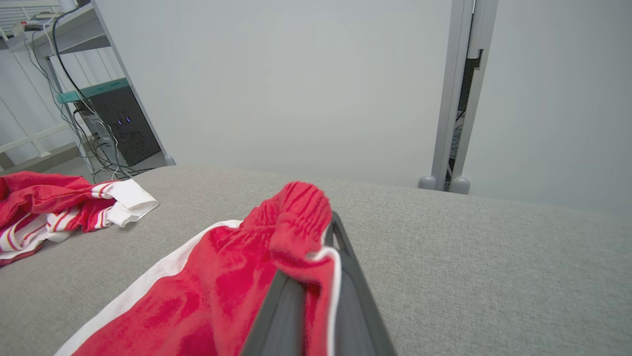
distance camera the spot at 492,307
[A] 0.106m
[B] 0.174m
B
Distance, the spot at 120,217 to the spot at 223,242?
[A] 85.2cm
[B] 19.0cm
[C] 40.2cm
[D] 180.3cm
B
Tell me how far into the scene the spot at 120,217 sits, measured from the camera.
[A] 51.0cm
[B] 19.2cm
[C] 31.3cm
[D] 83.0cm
C
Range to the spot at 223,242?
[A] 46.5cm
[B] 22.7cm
B
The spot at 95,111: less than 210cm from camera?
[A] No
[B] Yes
B
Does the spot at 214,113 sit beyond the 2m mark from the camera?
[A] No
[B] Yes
A
